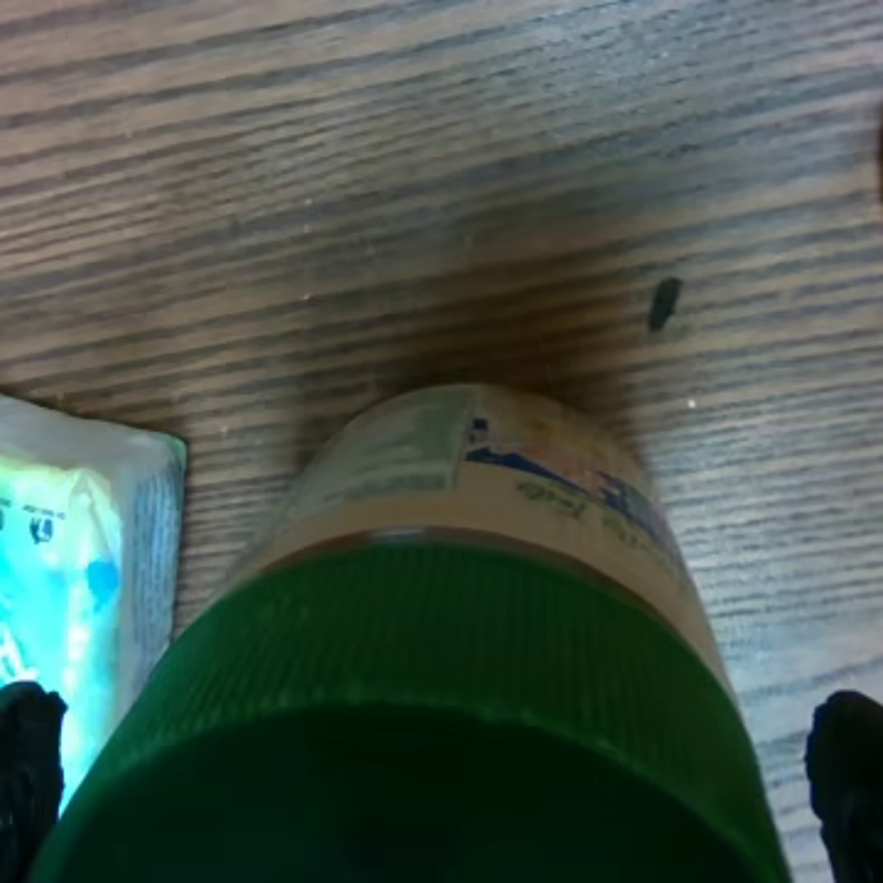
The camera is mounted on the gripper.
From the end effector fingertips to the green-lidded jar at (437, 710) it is 4.4 centimeters.
